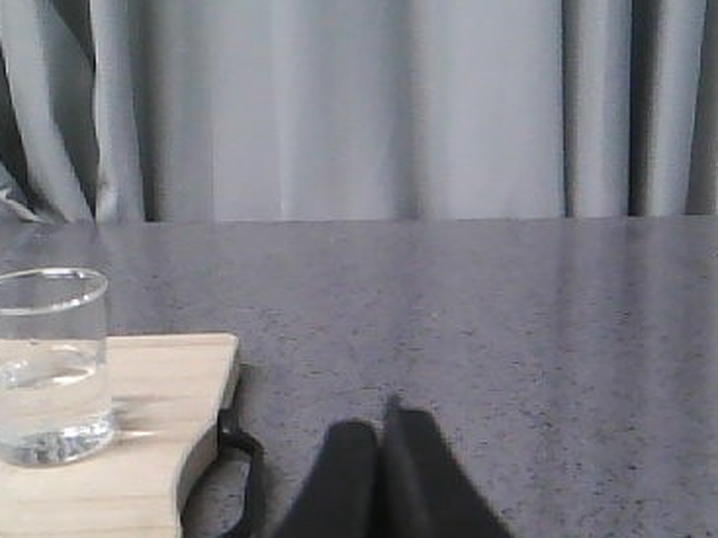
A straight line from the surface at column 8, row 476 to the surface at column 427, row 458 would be 28.8 centimeters long.
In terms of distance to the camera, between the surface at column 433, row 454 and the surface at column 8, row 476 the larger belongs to the surface at column 8, row 476.
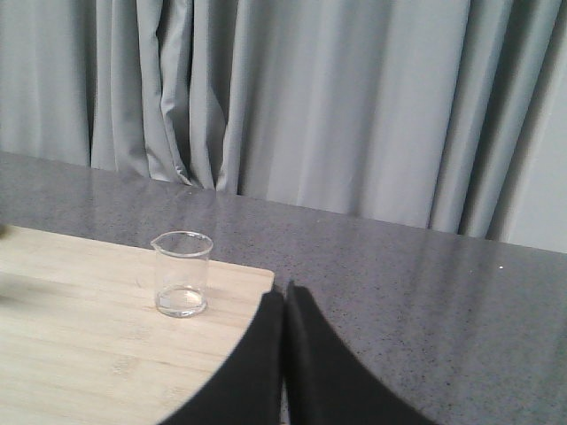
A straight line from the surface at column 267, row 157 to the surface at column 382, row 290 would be 37.4 centimeters long.
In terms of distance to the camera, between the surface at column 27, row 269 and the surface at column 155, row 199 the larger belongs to the surface at column 155, row 199.
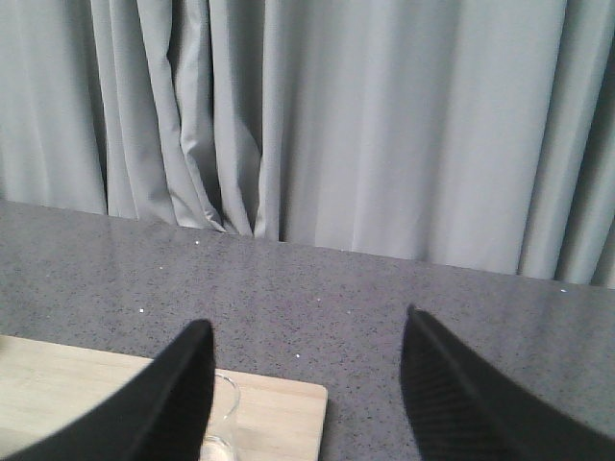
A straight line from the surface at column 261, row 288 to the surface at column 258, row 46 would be 32.4 centimeters long.
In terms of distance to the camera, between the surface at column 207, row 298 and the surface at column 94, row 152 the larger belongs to the surface at column 94, row 152.
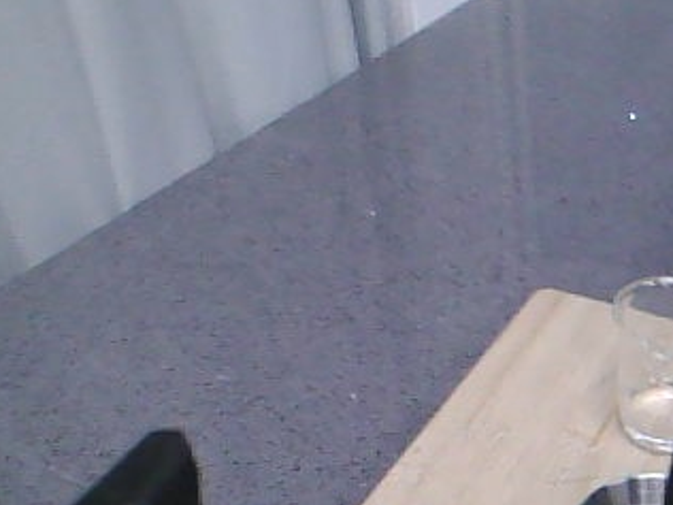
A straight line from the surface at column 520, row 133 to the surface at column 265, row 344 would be 28.9 centimeters long.
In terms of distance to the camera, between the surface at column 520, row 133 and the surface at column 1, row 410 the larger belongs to the surface at column 520, row 133.
